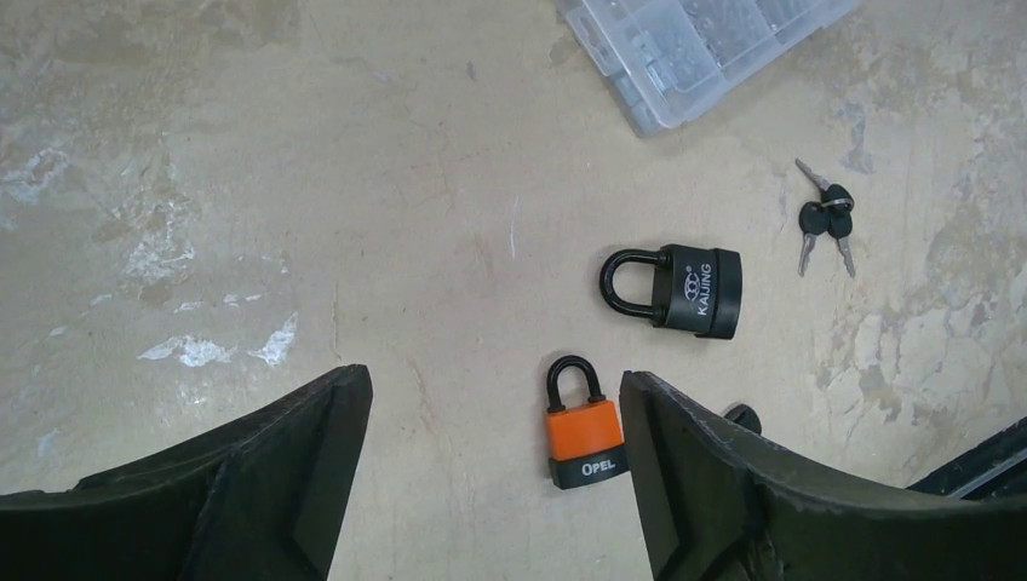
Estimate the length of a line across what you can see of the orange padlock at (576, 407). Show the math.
True size ≈ 7.3 cm
Edge pixels: (566, 355), (592, 483)
Size in the image = √((592 − 566)² + (483 − 355)²) = 131 px
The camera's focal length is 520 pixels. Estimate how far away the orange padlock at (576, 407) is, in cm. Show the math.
Distance from the camera = focal length × true size ÷ size in the image = 520 × 7.3 ÷ 131 = 29.0 cm
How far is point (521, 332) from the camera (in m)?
0.310
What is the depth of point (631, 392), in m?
0.137
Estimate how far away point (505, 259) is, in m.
0.310
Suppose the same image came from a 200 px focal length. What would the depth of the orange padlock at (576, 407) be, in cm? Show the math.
Distance from the camera = focal length × true size ÷ size in the image = 200 × 7.3 ÷ 131 = 11.1 cm
